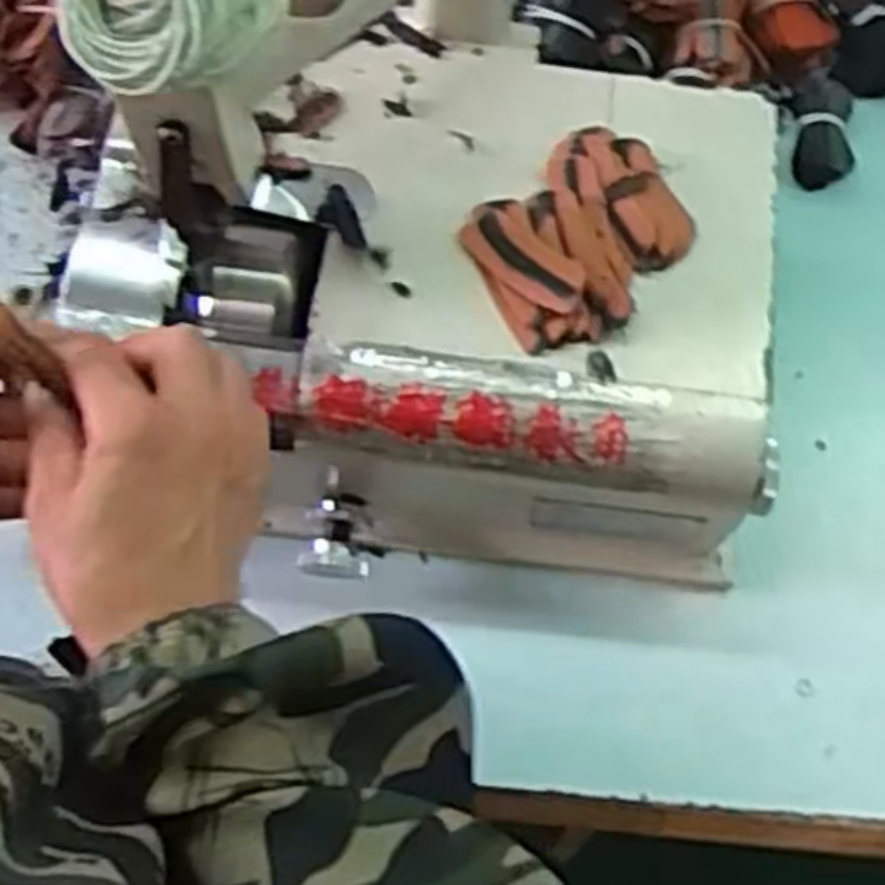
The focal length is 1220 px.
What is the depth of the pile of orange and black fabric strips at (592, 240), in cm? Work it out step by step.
Opposite edges: (497, 308), (666, 180)
Actual size ~ 10.6 cm
Size in the image = sqrt((666 - 497)**2 + (308 - 180)**2) = 212 px
Depth = focal length * actual size / size in the image = 1220 * 10.6 / 212 = 61.0 cm
